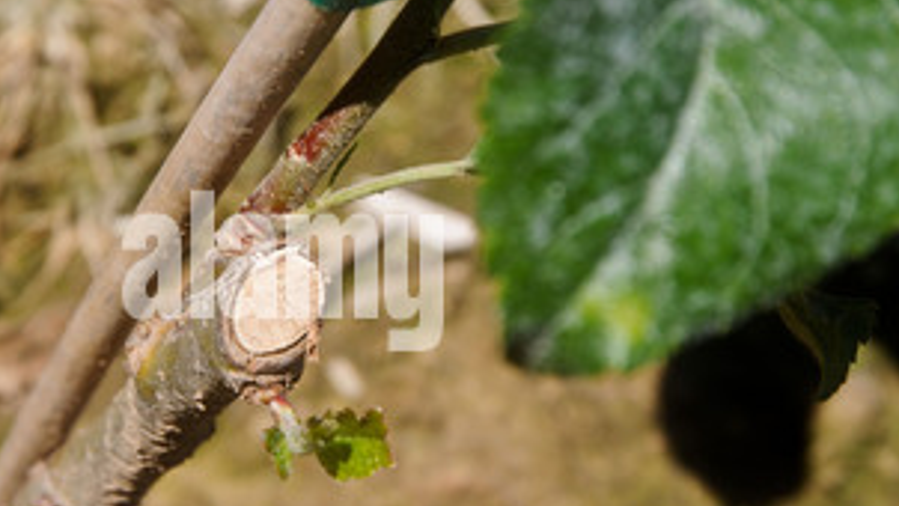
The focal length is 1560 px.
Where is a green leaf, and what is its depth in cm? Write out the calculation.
Pixel: (832, 331)
Edges: (817, 293), (843, 382)
Size in the image = sqrt((843 - 817)^2 + (382 - 293)^2) = 93 px
Physical size: about 1.9 cm
Depth = focal length * physical size / size in the image = 1560 * 1.9 / 93 = 31.9 cm
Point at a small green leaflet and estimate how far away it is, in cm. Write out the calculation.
Pixel: (334, 444)
Edges: (266, 447), (388, 444)
Size in the image = sqrt((388 - 266)^2 + (447 - 444)^2) = 122 px
Physical size: about 2.5 cm
Depth = focal length * physical size / size in the image = 1560 * 2.5 / 122 = 32.0 cm
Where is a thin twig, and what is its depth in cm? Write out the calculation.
Pixel: (465, 43)
Edges: (424, 58), (507, 25)
Size in the image = sqrt((507 - 424)^2 + (58 - 25)^2) = 89 px
Physical size: about 1.8 cm
Depth = focal length * physical size / size in the image = 1560 * 1.8 / 89 = 31.6 cm
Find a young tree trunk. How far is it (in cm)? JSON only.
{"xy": [123, 465], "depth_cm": 36.8}
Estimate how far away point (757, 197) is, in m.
0.242
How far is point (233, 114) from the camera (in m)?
0.320
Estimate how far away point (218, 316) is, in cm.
31.4
